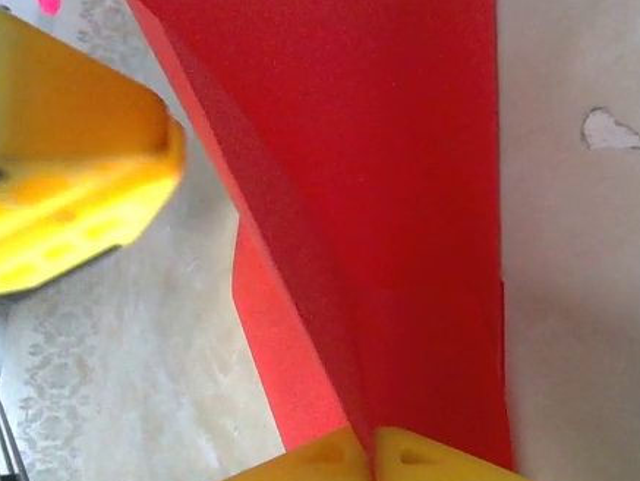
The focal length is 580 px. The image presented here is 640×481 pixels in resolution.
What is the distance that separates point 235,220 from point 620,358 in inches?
4.97

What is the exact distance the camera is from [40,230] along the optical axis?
0.141 meters

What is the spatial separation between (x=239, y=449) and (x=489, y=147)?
0.356 ft

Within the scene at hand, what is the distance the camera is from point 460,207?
94mm

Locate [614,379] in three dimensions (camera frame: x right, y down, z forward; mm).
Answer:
(39, 18, 73)

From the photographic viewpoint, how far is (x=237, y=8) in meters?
0.126

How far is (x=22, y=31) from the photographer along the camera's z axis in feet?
0.389

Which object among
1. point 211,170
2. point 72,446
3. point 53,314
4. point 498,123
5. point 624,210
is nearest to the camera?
point 624,210

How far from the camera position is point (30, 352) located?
0.472 m

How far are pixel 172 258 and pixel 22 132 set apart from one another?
0.363 ft

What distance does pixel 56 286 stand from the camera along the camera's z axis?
41.6 centimetres

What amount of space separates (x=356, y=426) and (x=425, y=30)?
0.070m

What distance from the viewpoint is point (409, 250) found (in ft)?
0.325

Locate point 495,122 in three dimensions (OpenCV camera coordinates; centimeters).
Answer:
(2.9, -2.0, 9.3)

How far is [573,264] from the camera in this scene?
0.080 metres

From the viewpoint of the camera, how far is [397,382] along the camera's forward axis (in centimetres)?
9.4

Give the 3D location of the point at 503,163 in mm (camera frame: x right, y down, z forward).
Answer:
(30, -13, 93)

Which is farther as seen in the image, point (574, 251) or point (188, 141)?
point (188, 141)

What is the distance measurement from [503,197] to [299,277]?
0.036 metres

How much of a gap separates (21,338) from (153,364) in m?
0.356

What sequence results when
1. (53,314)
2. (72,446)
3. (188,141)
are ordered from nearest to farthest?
(188,141)
(72,446)
(53,314)

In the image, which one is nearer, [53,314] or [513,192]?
[513,192]

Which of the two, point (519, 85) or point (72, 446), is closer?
point (519, 85)
